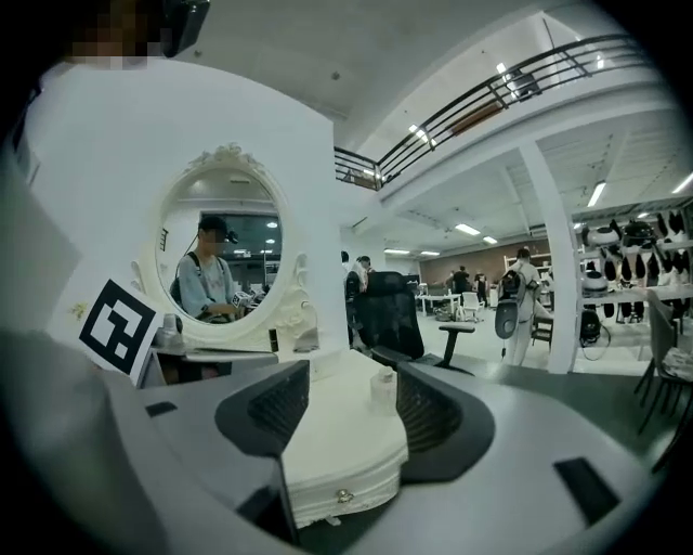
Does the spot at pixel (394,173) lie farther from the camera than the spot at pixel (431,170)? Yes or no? yes
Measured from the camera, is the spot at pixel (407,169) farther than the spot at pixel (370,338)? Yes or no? yes
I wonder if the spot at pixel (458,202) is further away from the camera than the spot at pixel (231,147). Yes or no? yes
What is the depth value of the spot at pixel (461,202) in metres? approximately 2.44 metres
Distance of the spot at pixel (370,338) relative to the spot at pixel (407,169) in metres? approximately 2.49 metres
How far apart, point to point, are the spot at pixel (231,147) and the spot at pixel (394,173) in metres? approximately 3.12 metres
